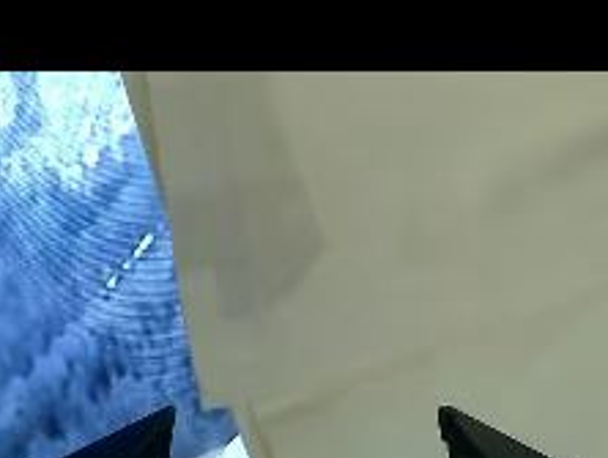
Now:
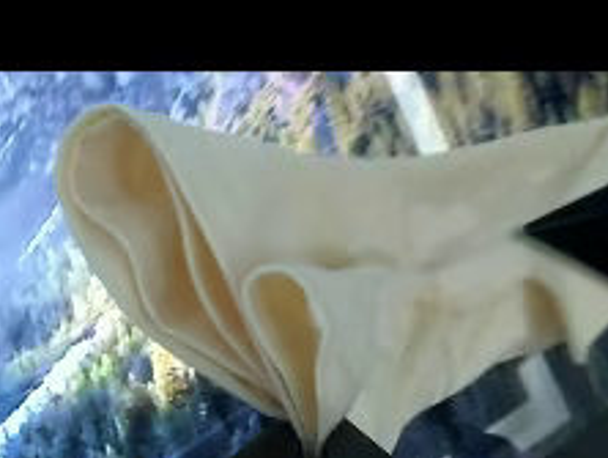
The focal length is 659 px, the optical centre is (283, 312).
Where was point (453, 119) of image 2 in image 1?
out of view
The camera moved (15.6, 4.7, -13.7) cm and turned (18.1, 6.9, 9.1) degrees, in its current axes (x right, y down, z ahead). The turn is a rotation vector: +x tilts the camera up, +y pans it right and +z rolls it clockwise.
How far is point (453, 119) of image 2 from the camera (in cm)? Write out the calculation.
Match in image 1: out of view, so can't triangulate
Estimated depth ≈ 51.5 cm
